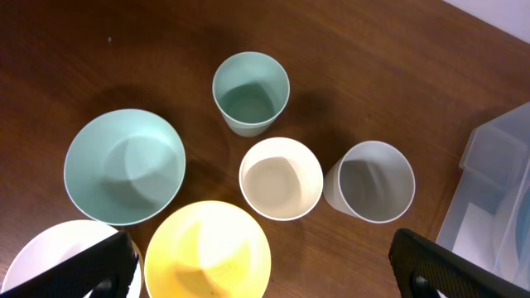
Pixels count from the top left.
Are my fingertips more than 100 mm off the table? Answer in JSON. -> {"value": true}
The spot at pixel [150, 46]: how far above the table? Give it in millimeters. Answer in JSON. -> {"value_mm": 0}
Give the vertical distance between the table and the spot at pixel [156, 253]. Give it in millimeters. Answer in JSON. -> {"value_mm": 40}
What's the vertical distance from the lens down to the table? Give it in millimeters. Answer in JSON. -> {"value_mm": 328}
